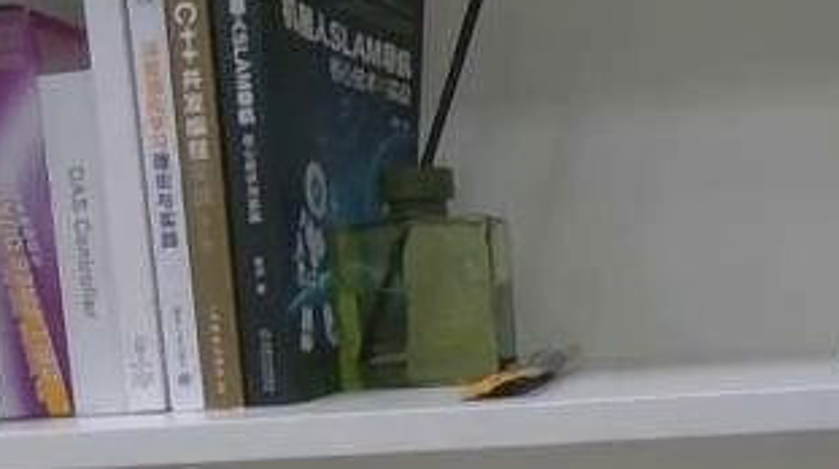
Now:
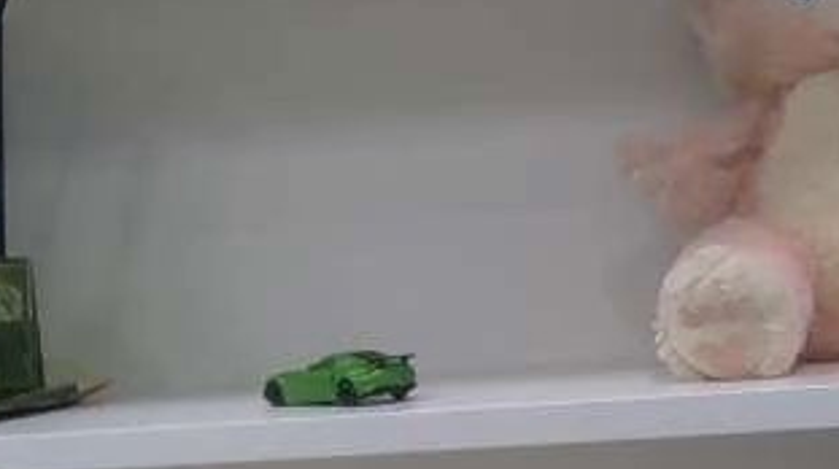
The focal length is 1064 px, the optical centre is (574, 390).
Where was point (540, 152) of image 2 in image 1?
out of view
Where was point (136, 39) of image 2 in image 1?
out of view
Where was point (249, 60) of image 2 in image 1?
[691, 17]
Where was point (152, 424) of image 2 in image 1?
[776, 386]
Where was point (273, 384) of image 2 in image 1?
out of view
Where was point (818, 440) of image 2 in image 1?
out of view
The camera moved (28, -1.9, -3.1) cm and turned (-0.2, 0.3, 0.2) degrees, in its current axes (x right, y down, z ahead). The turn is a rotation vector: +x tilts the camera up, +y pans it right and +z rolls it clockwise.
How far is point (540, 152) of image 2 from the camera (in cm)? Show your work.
In image 1: out of view, so can't triangulate
Estimated depth: about 67.8 cm
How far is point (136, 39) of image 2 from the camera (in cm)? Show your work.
In image 1: out of view, so can't triangulate
Estimated depth: about 69.3 cm
